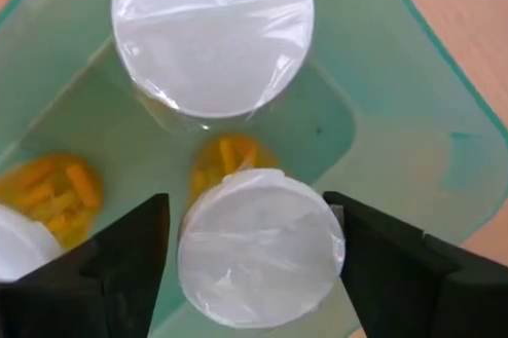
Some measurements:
<question>To shove the teal bin at 385,132 toward the middle of the image, which side of it do you press on, left or right?
[A] right
[B] left</question>
<answer>A</answer>
<question>To group a napkin with the teal bin at 385,132, which side of the photo, right or left, should it be placed on?
[A] right
[B] left</question>
<answer>A</answer>
